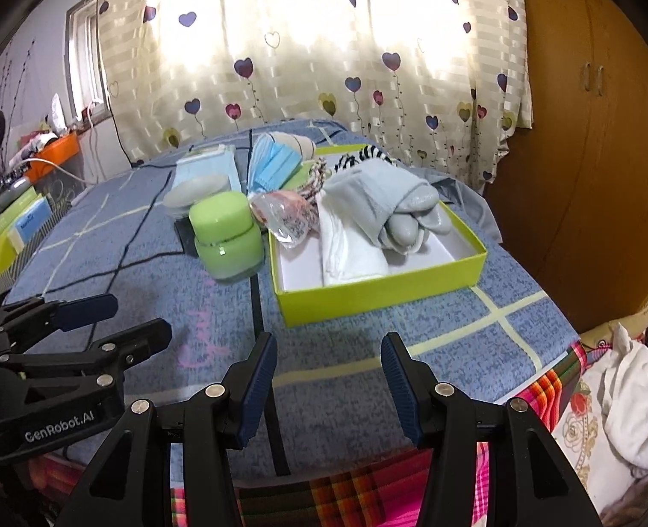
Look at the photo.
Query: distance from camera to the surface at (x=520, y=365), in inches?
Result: 4.8in.
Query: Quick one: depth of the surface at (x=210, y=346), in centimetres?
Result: 15.6cm.
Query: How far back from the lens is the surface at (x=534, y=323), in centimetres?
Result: 14.5cm.
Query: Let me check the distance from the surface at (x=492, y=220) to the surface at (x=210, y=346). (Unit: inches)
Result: 30.4in.
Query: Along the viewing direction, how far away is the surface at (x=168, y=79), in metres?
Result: 0.473m.
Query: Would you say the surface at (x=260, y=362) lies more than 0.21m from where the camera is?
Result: No.
